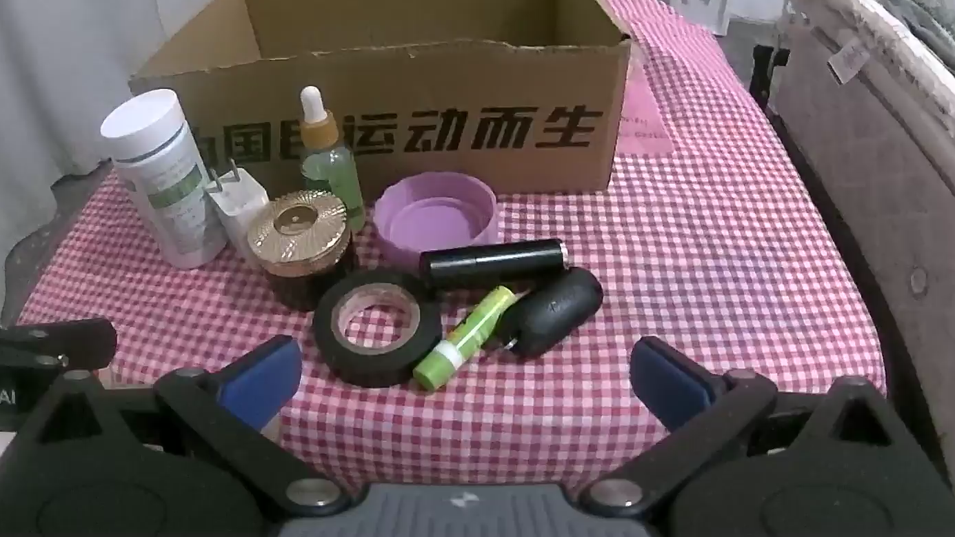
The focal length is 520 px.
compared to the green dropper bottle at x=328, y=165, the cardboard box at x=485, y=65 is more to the right in this shot.
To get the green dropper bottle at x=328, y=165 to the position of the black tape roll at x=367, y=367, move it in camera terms 3.2 centimetres right, 10.1 centimetres down and 5.3 centimetres back.
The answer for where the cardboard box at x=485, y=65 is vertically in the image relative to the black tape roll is up.
